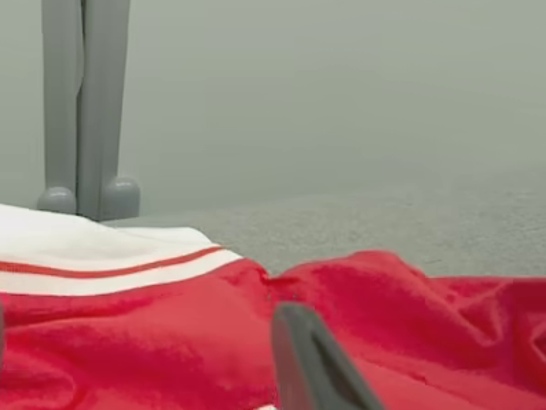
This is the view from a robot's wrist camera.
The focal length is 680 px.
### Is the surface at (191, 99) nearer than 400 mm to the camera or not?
Nope

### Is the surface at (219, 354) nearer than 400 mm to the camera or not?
Yep

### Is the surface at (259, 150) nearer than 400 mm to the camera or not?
Nope

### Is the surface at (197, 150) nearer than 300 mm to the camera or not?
Nope

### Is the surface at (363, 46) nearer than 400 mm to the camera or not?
Nope

